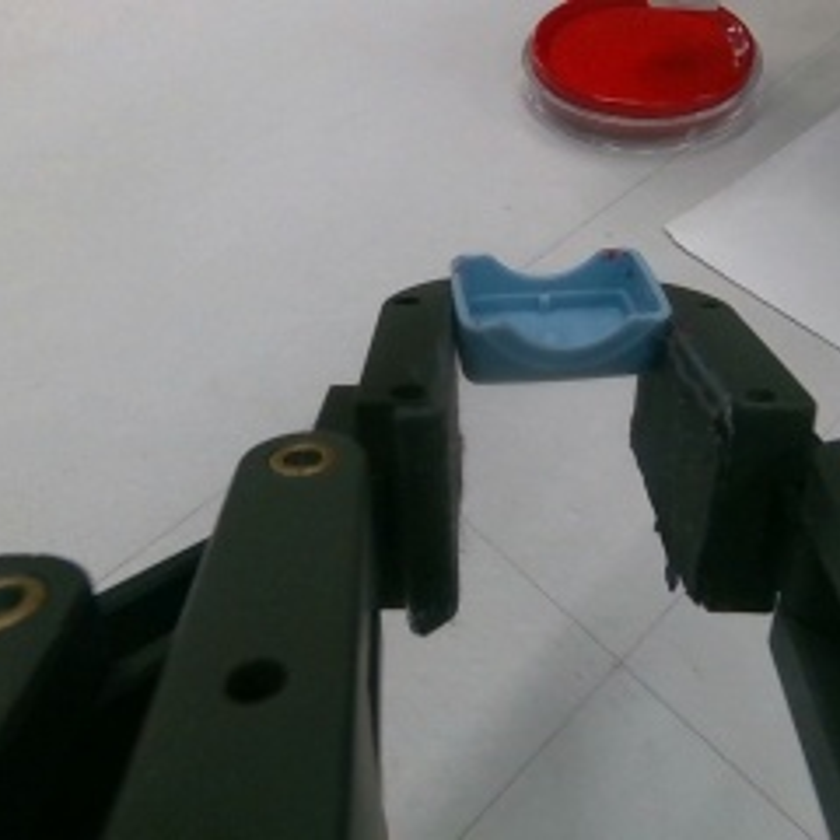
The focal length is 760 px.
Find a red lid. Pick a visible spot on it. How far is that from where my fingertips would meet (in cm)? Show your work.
Where the fingertips would meet: at (530, 387), depth ≈ 10.8 cm
Red lid: at (635, 61), depth ≈ 25.4 cm
Ahead = object depth - fingertip depth = 25.4 - 10.8 = 14.6 cm
Right of the fingertips ≈ 4.2 cm
Down from the fingertips ≈ -11.6 cm
Total distance = √(ahead² + right² + down²) = √(14.6² + 4.2² + (-11.6)²) = 19.1 cm
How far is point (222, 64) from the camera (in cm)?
28.4
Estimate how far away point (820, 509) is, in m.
0.076
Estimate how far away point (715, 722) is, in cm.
14.5
